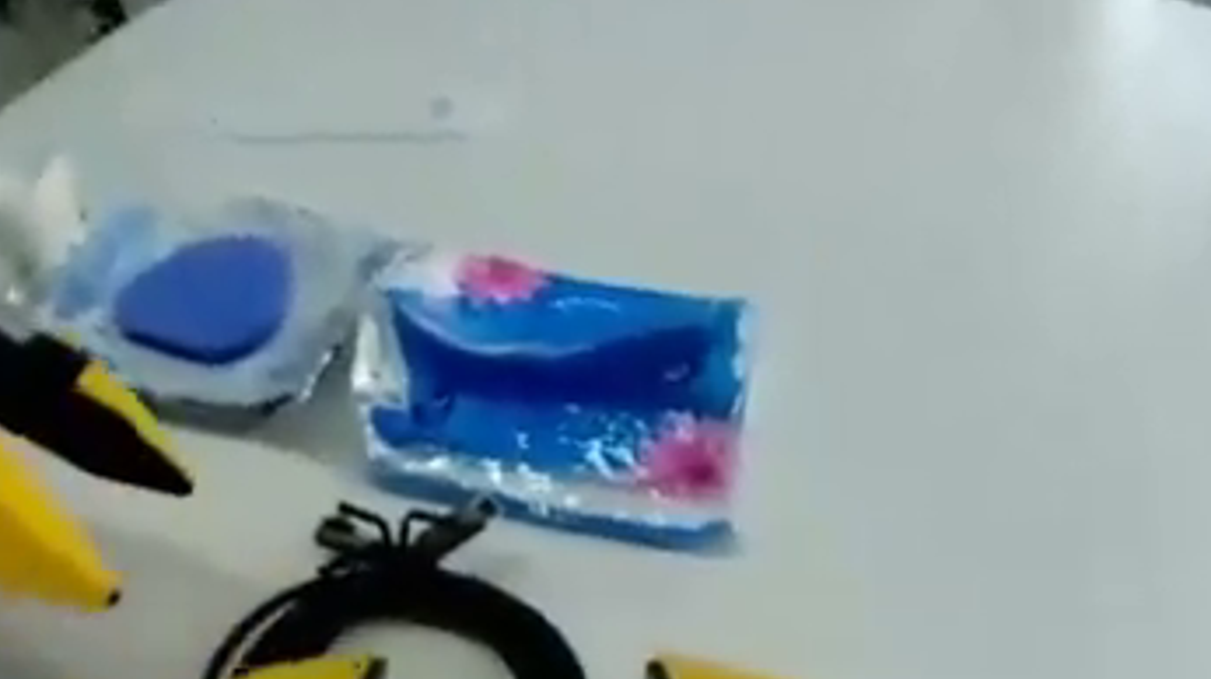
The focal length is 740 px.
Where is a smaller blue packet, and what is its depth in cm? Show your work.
Position in the image: (568, 400)
Opposite edges: (356, 362), (738, 429)
Size in the image = sqrt((738 - 356)**2 + (429 - 362)**2) = 388 px
Actual size ~ 13.4 cm
Depth = focal length * actual size / size in the image = 740 * 13.4 / 388 = 25.6 cm
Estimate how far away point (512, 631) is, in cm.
19.3
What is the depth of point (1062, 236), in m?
0.284
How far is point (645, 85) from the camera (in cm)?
44.3
